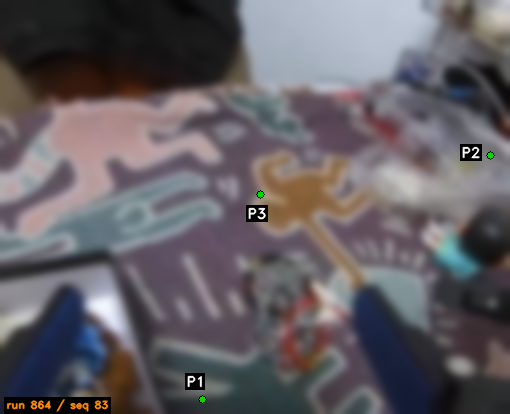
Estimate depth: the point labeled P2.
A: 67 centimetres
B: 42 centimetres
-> B
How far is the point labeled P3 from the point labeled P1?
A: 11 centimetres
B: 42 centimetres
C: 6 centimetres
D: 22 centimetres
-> D
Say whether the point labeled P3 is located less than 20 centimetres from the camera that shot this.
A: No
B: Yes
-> A
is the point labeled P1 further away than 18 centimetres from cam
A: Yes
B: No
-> A
